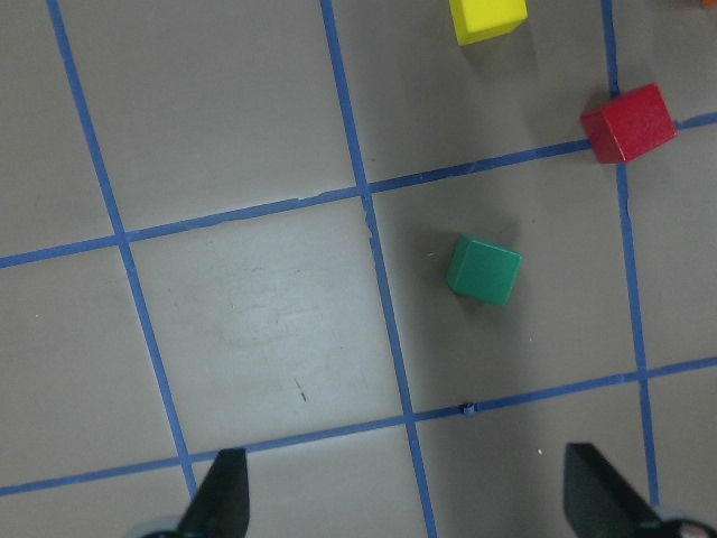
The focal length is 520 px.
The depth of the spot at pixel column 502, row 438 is 53.5 cm.
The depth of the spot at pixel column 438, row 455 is 53.9 cm.
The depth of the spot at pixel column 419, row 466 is 54.1 cm.
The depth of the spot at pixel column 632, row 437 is 53.5 cm.
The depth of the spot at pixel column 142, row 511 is 55.3 cm.
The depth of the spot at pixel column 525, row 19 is 45.7 cm.
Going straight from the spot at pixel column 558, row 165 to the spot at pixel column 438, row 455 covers 31.2 cm.
